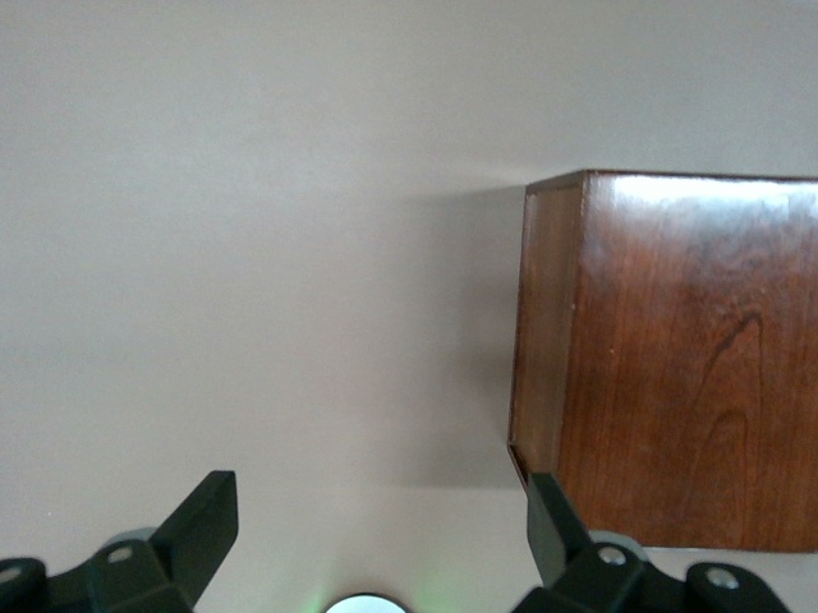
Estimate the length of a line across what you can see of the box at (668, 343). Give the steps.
Actual size ≈ 33.6 cm
Edges: (660, 545), (676, 175)
Size in pixels = sqrt((676 - 660)^2 + (545 - 175)^2) = 370 px
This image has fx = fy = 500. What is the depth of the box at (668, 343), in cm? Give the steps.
Depth = focal length * actual size / size in pixels = 500 * 33.6 / 370 = 45.4 cm
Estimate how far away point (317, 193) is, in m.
0.609
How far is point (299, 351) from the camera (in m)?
0.645
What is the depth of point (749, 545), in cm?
46.2
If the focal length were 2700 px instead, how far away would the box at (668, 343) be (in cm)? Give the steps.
Depth = focal length * actual size / size in pixels = 2700 * 33.6 / 370 = 245.2 cm
